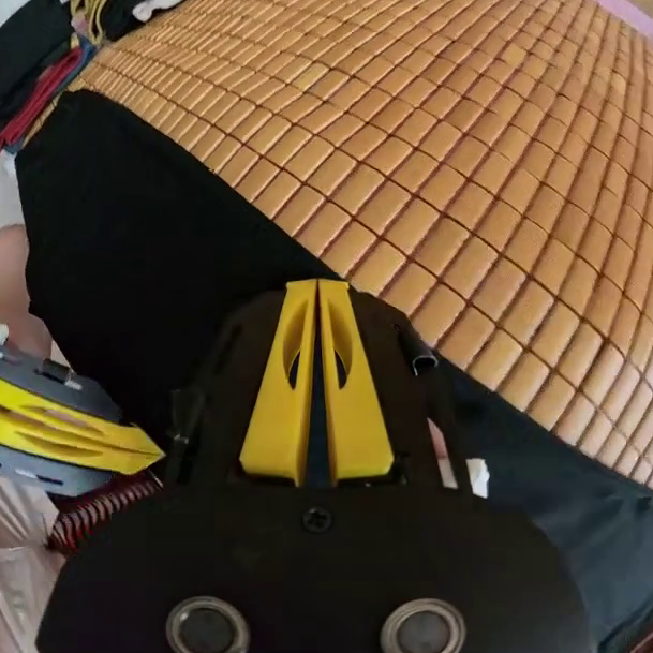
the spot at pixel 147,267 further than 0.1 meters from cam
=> yes
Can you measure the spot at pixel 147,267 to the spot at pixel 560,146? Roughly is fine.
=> 0.38 meters
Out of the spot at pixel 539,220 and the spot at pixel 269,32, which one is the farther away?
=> the spot at pixel 269,32
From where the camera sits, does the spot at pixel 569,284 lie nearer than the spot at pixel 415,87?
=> yes
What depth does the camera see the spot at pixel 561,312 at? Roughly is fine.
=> 0.17 meters
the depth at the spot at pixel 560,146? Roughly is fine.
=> 0.19 meters
